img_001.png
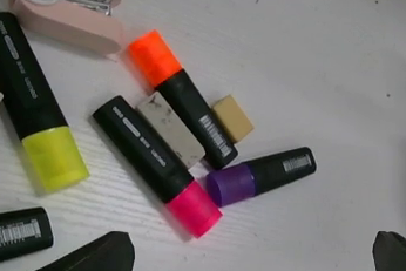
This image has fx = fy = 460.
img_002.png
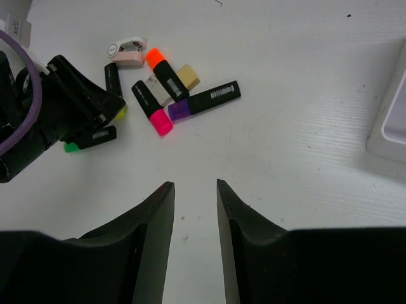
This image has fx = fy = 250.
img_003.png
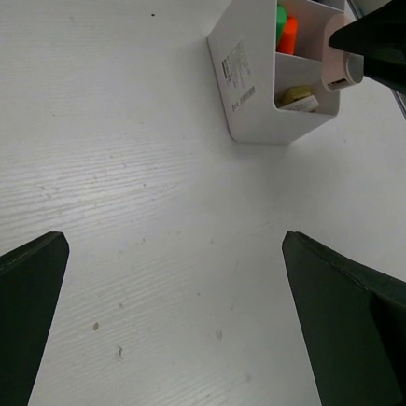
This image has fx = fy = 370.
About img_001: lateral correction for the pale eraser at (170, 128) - 6 cm left
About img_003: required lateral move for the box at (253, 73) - right
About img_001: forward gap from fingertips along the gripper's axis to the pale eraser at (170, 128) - 15 cm
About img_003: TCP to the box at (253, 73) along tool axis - 24 cm
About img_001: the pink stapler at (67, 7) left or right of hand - left
